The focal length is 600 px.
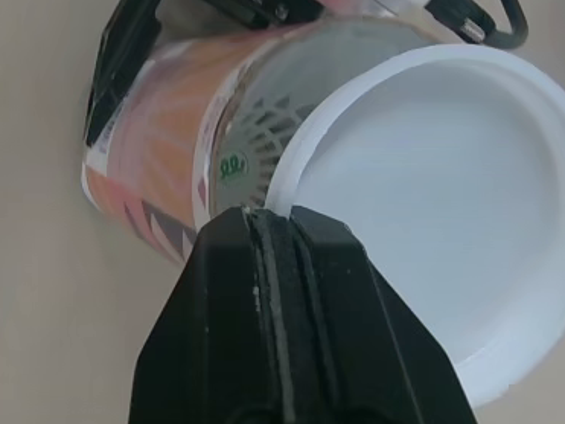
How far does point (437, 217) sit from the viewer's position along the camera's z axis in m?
0.123

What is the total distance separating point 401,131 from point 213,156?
3.7 cm

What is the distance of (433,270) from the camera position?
125mm

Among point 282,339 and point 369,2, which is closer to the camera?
point 282,339

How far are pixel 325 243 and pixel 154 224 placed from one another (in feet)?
0.319

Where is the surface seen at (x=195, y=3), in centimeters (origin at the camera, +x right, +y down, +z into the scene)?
(-3.2, -7.7, 21.5)

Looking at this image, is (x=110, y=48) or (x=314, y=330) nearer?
(x=314, y=330)

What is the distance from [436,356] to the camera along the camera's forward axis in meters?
0.068

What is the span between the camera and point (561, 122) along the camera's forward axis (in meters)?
0.116

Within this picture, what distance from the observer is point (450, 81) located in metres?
0.108

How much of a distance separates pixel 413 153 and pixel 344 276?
51mm

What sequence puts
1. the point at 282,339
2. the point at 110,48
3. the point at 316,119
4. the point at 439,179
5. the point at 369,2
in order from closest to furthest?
the point at 282,339, the point at 316,119, the point at 439,179, the point at 369,2, the point at 110,48

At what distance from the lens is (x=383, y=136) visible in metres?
0.115

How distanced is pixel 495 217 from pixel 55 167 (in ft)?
0.538

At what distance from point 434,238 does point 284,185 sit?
1.62 inches

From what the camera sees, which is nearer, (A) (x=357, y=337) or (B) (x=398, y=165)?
(A) (x=357, y=337)

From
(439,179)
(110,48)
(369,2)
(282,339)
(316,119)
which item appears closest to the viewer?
(282,339)

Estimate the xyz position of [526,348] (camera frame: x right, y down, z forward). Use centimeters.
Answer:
(4.7, 2.7, 12.6)

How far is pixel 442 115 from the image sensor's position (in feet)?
0.372

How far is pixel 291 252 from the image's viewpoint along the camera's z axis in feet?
0.253

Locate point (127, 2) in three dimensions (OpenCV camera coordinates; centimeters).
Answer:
(-5.2, -7.1, 19.4)

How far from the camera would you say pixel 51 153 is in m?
0.222

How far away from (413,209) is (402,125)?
1.7 centimetres
